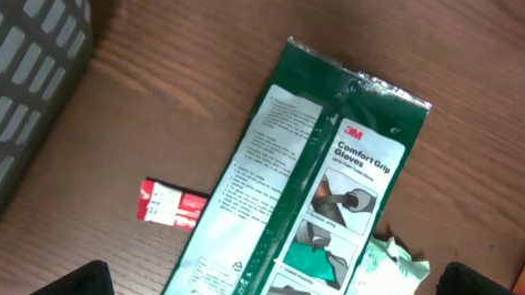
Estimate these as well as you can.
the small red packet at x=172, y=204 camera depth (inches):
12.0
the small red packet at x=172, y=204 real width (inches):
1.3
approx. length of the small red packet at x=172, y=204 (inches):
2.1
